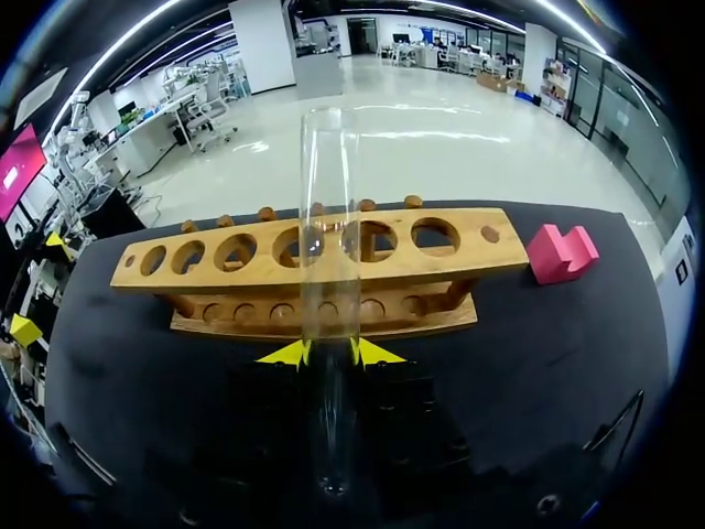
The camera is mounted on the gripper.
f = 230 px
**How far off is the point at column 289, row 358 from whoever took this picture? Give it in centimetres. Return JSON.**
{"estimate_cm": 8.6}

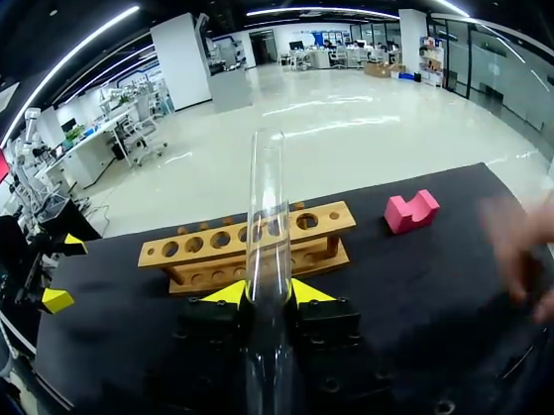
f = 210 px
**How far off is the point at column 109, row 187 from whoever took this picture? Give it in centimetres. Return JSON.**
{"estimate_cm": 217.1}

